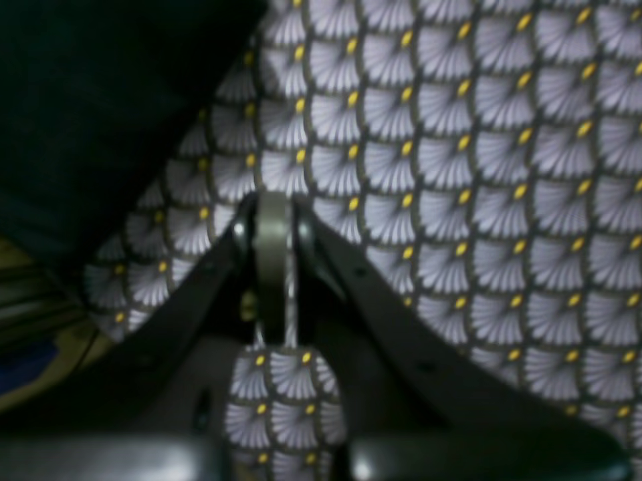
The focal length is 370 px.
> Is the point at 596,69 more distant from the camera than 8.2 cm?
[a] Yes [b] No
[a]
